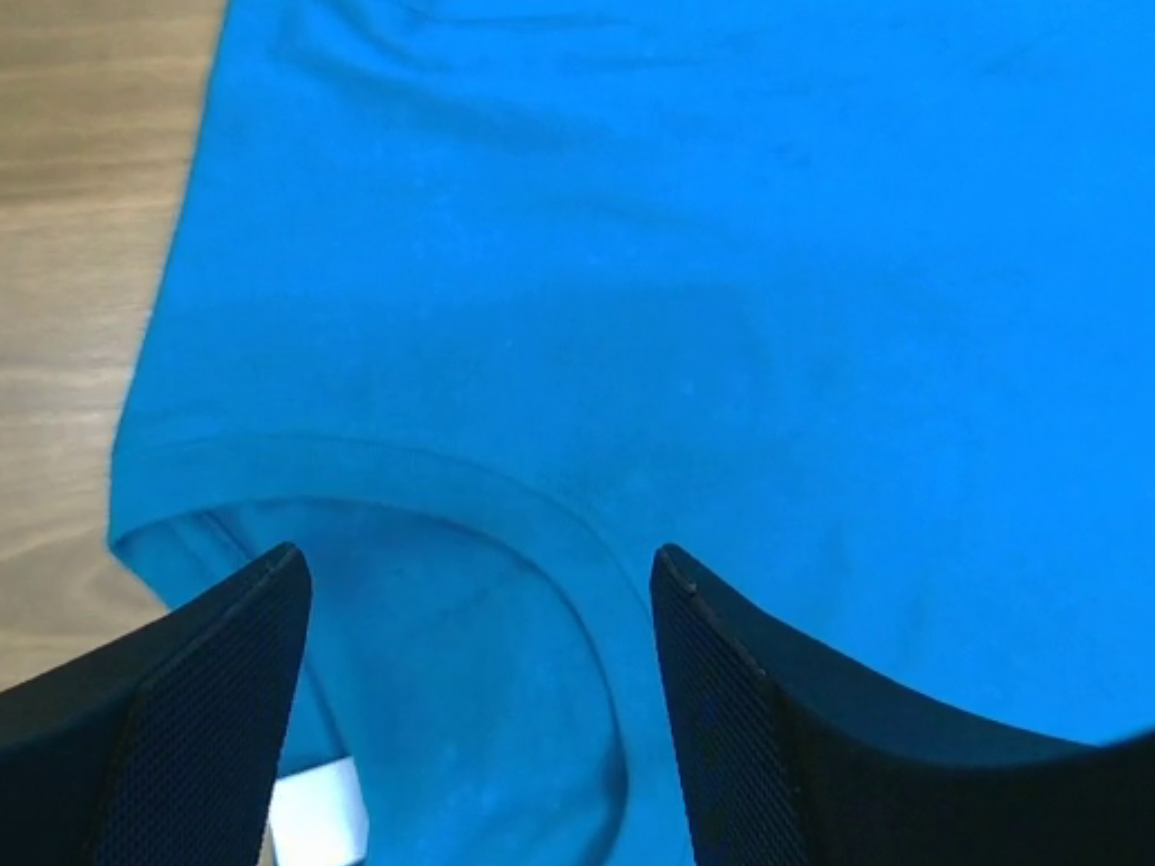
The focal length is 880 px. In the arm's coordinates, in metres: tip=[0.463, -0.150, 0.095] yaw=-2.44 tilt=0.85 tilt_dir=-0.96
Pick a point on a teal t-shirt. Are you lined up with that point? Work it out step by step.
Teal t-shirt: pixel (777, 242)
Going straight down, the gripper lands at: (456, 524)
Offset right in the image ≈ 0.079 m
Offset up in the image ≈ 0.069 m
Image right, in the arm's axes = (cos(yaw), sin(yaw)) = (cos(-2.44), sin(-2.44)) = (-0.764, -0.645)
Image up, in the arm's axes = (-sin(yaw), cos(yaw)) = (0.645, -0.764)
Move = offset right × image right + offset up × image up = 0.079 × (-0.764, -0.645) + 0.069 × (0.645, -0.764) = (-0.016, -0.104) m
Target = tip + move = (0.463, -0.150) + (-0.016, -0.104) = (0.447, -0.254) m
Distance to move = √((-0.016)² + (-0.104)²) = 0.105 m
Lined up (within 0.02 m)? 0.105 ≥ 0.02, so no
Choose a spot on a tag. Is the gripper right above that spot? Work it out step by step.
Tag: pixel (318, 824)
Going straight down, the gripper lands at: (456, 524)
Offset right in the image ≈ -0.035 m
Offset up in the image ≈ -0.075 m
Image right, in the arm's axes = (cos(yaw), sin(yaw)) = (cos(-2.44), sin(-2.44)) = (-0.764, -0.645)
Image up, in the arm's axes = (-sin(yaw), cos(yaw)) = (0.645, -0.764)
Move = offset right × image right + offset up × image up = -0.035 × (-0.764, -0.645) + (-0.075) × (0.645, -0.764) = (-0.022, 0.080) m
Target = tip + move = (0.463, -0.150) + (-0.022, 0.080) = (0.441, -0.070) m
Distance to move = √((-0.022)² + 0.080²) = 0.083 m
Lined up (within 0.02 m)? 0.083 ≥ 0.02, so no
